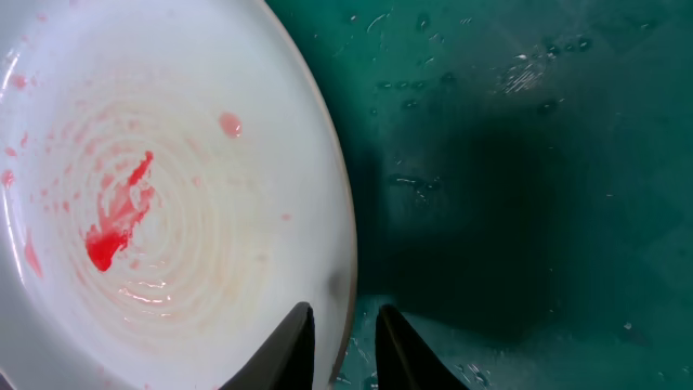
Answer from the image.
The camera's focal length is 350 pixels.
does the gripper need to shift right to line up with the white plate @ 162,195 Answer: No.
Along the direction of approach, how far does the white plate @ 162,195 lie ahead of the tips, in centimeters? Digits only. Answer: 4.0
